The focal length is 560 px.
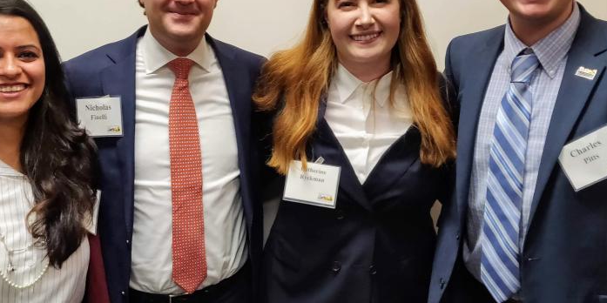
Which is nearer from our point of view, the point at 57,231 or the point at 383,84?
the point at 57,231

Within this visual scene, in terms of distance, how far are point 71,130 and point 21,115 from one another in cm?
14

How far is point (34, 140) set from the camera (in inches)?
59.5

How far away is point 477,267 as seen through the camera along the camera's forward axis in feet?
5.59

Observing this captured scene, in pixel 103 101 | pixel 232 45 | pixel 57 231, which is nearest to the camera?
pixel 57 231

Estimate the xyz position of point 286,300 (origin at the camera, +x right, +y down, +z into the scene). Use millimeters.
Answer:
(-58, 488, 1827)

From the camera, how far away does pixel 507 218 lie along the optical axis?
1.56 metres

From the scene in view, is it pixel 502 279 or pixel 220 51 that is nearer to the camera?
pixel 502 279

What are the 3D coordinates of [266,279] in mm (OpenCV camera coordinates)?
(-125, 432, 1888)

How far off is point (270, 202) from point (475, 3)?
114cm

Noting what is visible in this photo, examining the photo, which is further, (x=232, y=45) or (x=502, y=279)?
(x=232, y=45)

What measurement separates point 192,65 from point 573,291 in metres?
1.30

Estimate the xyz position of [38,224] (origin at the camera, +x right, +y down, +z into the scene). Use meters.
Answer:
(-0.69, 0.19, 1.42)

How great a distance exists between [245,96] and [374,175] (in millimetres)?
532

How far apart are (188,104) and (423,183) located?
31.0 inches

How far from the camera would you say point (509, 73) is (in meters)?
1.66

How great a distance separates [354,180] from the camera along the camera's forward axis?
172cm

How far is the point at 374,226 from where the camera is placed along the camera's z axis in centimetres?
176

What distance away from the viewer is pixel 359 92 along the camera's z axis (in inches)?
72.8

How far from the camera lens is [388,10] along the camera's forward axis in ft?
5.84

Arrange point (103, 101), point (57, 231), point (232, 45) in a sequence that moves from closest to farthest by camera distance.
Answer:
1. point (57, 231)
2. point (103, 101)
3. point (232, 45)

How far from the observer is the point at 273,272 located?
1868 millimetres

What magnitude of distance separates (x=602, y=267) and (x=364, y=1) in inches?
39.3
